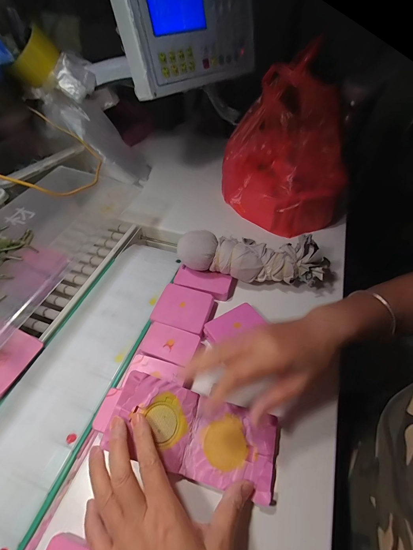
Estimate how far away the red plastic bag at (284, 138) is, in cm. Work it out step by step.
Endpoints: (273, 64), (290, 238)
Actual span: about 30.8 cm
Span in the image = sqrt((290 - 273)^2 + (238 - 64)^2) = 175 px
Focal length: about 260 px
Distance = focal length * actual span / span in the image = 260 * 30.8 / 175 = 45.8 cm
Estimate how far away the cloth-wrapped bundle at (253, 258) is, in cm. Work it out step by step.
Endpoints: (177, 257), (329, 261)
Actual span: about 22.9 cm
Span in the image = sqrt((329 - 177)^2 + (261 - 257)^2) = 152 px
Distance = focal length * actual span / span in the image = 260 * 22.9 / 152 = 39.2 cm
